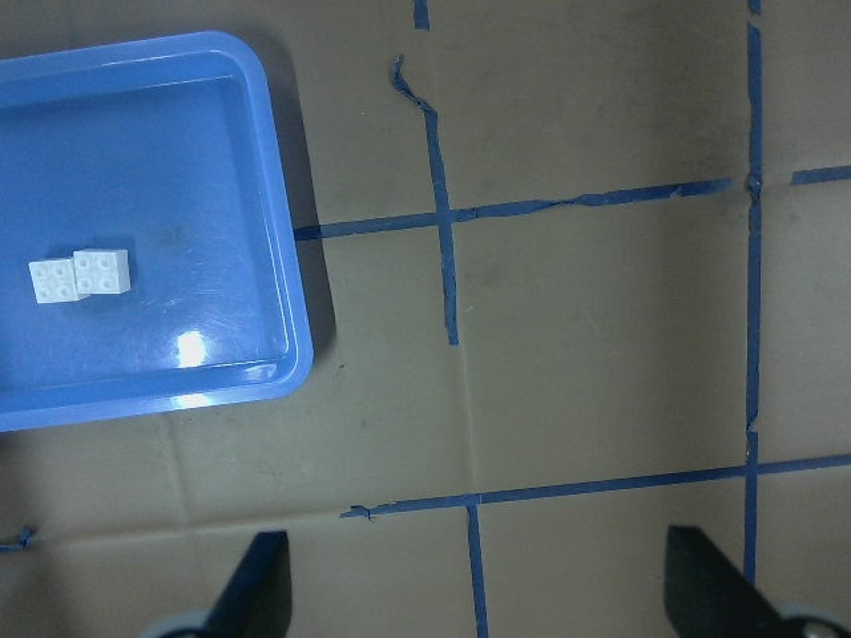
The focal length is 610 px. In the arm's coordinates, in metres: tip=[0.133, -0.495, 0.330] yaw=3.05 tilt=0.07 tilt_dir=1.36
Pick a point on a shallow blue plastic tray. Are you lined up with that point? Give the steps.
Shallow blue plastic tray: pixel (140, 145)
Spot straight below the gripper: (448, 322)
Offset right in the image ≈ -0.228 m
Offset up in the image ≈ 0.141 m
Image right, in the arm's axes = (cos(yaw), sin(yaw)) = (cos(3.05), sin(3.05)) = (-0.996, 0.091)
Image up, in the arm's axes = (-sin(yaw), cos(yaw)) = (-0.091, -0.996)
Move = offset right × image right + offset up × image up = -0.228 × (-0.996, 0.091) + 0.141 × (-0.091, -0.996) = (0.214, -0.161) m
Goal = tip + move = (0.133, -0.495) + (0.214, -0.161) = (0.347, -0.656) m
Length of the move = √(0.214² + (-0.161)²) = 0.268 m
Lined up (within 0.02 m)? 0.268 ≥ 0.02, so no
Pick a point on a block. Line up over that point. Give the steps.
Block: pixel (101, 269)
Spot straight below the gripper: (448, 322)
Offset right in the image ≈ -0.260 m
Offset up in the image ≈ 0.049 m
Image right, in the arm's axes = (cos(yaw), sin(yaw)) = (cos(3.05), sin(3.05)) = (-0.996, 0.091)
Image up, in the arm's axes = (-sin(yaw), cos(yaw)) = (-0.091, -0.996)
Move = offset right × image right + offset up × image up = -0.260 × (-0.996, 0.091) + 0.049 × (-0.091, -0.996) = (0.255, -0.072) m
Goal = tip + move = (0.133, -0.495) + (0.255, -0.072) = (0.388, -0.567) m
Length of the move = √(0.255² + (-0.072)²) = 0.265 m
Already lined up (within 0.02 m)? 0.265 ≥ 0.02, so no
